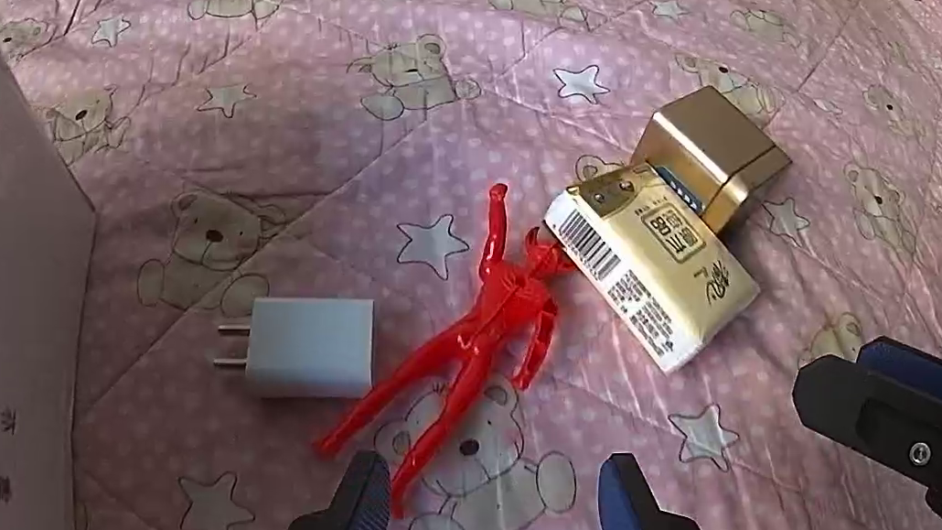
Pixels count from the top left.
Checking: how far is the pink bear-print quilt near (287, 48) from my camera right now in cm? Answer in JSON.
=> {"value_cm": 25.5}
The box near (627, 231) length in cm? Answer in JSON.
=> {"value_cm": 7.2}
Compute the depth of the box near (627, 231) in camera coordinates. Use cm. Answer in JSON.
=> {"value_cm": 19.4}
